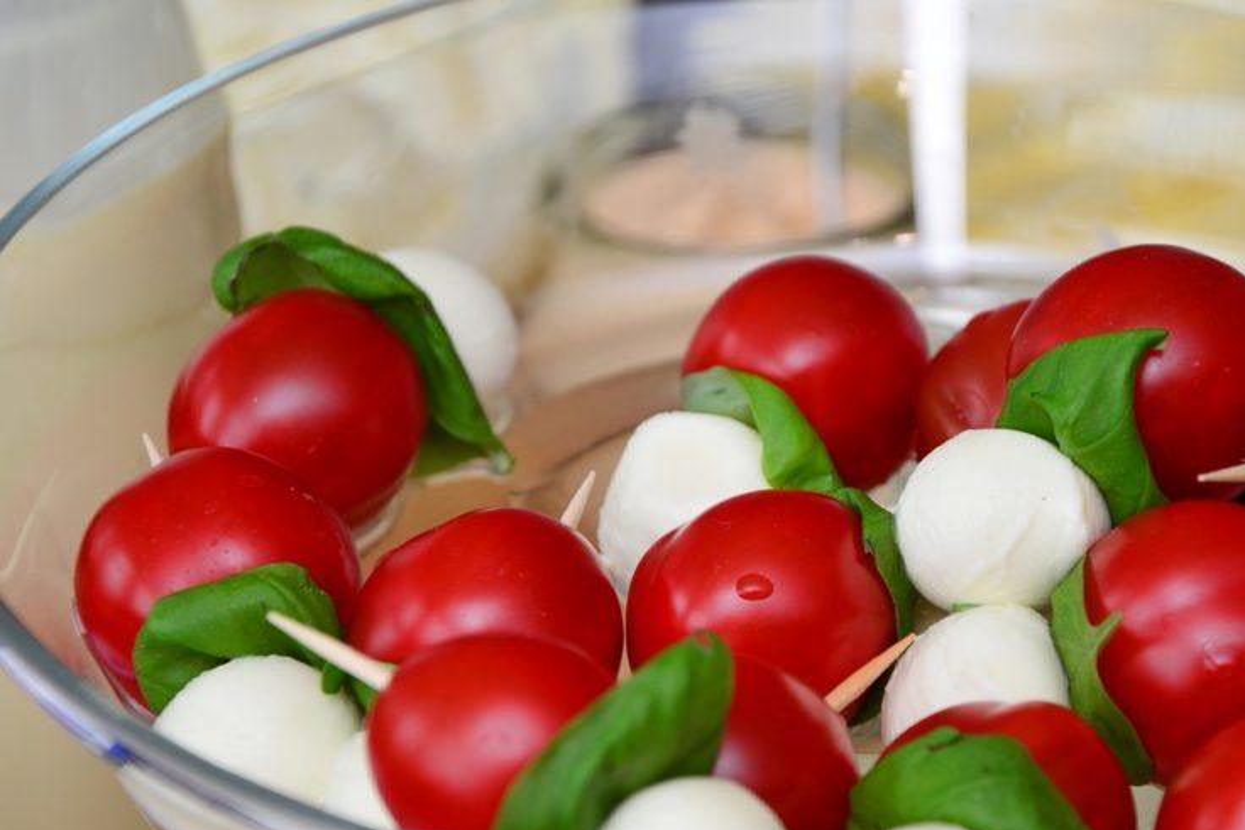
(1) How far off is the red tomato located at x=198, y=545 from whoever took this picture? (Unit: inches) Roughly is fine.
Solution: 14 inches
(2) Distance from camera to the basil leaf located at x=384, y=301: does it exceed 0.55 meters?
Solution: no
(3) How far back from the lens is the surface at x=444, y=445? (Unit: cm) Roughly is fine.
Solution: 41 centimeters
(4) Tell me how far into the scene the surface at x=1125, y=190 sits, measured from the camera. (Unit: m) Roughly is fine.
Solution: 0.46 meters
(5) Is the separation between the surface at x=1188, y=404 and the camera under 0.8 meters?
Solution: yes
